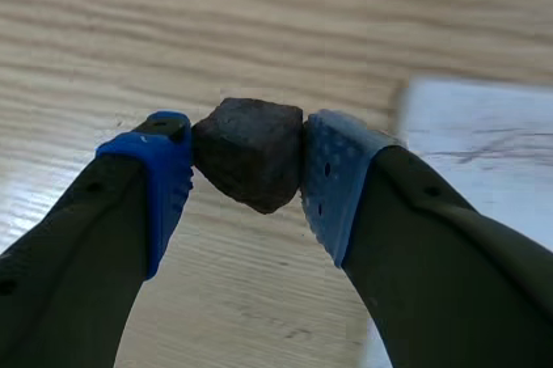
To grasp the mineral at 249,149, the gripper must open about 3 cm.
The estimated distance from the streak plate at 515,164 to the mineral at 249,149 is 6 cm.
